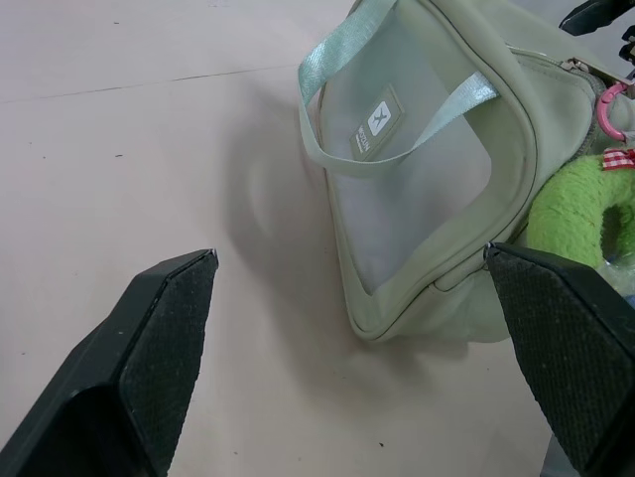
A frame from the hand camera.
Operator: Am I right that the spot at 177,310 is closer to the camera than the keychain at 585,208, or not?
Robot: yes
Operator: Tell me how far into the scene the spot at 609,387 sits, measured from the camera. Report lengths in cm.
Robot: around 6.0 cm
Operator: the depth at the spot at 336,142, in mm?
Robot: around 257 mm
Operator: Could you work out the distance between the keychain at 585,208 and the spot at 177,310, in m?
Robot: around 0.145 m
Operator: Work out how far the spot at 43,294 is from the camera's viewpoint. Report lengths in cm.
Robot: around 17.8 cm
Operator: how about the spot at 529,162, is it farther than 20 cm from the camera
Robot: no
